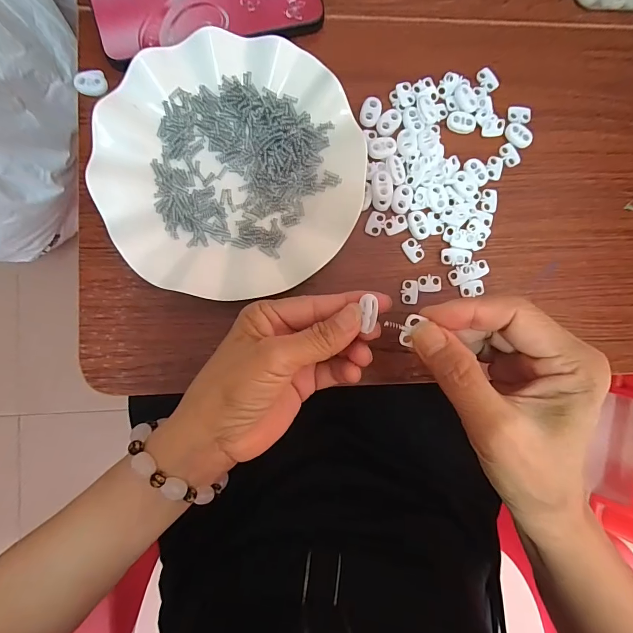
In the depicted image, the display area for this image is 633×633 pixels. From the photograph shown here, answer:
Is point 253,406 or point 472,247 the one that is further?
point 472,247

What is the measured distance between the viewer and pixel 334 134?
27.1cm

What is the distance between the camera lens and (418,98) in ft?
0.953

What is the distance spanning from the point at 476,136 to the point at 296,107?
14.5 centimetres

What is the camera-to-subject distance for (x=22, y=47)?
43.9cm

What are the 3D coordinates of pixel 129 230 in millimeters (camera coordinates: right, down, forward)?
(-129, -60, 254)

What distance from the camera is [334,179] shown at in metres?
0.273

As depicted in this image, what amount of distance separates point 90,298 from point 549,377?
29.3 cm

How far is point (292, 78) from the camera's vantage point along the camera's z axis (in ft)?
0.886

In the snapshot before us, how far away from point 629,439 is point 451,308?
3.054 ft

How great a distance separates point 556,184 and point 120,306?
35.6 centimetres

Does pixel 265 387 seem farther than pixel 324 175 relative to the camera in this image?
No

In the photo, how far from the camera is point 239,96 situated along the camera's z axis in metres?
0.270

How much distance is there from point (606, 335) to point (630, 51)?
236 millimetres

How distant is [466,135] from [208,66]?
0.203 meters

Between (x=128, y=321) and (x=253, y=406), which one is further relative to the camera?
(x=128, y=321)

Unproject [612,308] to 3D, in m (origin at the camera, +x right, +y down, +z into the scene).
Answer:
(0.240, -0.007, 0.299)

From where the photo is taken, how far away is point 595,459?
2.803 ft

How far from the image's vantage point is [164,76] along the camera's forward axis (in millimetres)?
262

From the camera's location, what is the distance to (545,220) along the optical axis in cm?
30.0

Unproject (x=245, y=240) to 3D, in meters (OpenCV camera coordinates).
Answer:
(-0.052, -0.056, 0.272)

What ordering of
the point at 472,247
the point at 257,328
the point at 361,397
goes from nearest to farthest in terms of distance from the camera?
the point at 257,328 < the point at 472,247 < the point at 361,397

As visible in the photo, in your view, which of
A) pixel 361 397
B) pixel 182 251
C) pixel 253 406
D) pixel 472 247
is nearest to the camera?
pixel 253 406
